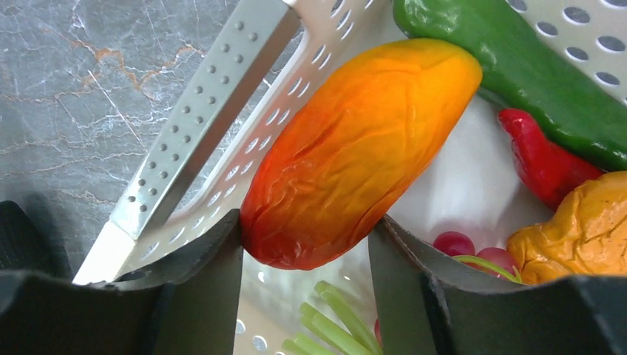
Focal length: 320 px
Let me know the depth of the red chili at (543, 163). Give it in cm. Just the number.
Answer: 12.4
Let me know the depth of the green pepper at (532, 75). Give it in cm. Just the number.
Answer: 12.1
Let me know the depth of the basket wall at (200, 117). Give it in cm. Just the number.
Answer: 8.3
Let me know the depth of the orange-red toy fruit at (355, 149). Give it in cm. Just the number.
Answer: 10.2
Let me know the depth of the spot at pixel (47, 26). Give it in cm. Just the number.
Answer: 17.3
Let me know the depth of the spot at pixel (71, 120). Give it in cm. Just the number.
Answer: 18.3
